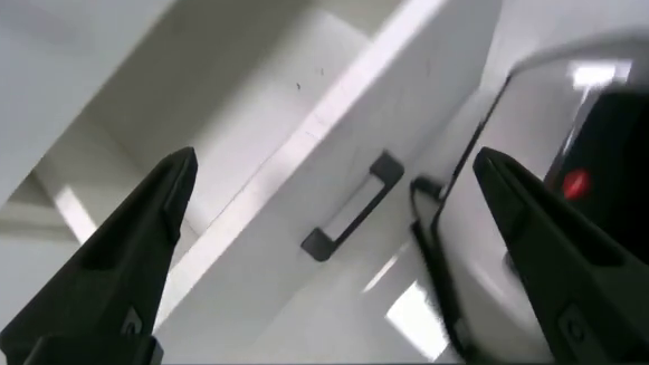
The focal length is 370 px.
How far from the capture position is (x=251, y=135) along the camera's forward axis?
1.386 ft

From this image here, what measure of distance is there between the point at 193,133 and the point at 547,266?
0.421 m

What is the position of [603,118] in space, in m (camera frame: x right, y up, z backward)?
(0.331, 0.076, -0.442)

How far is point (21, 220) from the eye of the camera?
0.261m

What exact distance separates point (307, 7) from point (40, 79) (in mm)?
302

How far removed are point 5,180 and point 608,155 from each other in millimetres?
581

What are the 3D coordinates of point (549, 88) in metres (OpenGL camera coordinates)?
(0.284, 0.119, -0.470)

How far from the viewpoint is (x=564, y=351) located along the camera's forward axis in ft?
0.298

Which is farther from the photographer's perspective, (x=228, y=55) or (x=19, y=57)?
(x=228, y=55)

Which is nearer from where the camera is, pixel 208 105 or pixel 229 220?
pixel 229 220

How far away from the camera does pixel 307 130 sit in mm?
212

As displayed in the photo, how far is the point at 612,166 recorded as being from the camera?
0.434m

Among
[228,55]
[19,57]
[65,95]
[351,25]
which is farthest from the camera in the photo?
[228,55]

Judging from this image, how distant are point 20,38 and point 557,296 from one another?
0.270m

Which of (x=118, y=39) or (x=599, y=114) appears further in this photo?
(x=599, y=114)

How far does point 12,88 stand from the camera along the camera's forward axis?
0.206 metres

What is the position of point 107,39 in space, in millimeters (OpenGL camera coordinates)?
(-138, 91, -227)

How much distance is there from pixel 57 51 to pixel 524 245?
25.9 centimetres

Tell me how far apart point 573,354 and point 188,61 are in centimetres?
48.6

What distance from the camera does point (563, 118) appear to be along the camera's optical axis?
455 millimetres

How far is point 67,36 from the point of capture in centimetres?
21.0

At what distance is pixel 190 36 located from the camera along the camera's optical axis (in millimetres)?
468

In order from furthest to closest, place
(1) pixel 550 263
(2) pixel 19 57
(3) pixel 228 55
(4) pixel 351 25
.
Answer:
(3) pixel 228 55 > (4) pixel 351 25 > (2) pixel 19 57 > (1) pixel 550 263
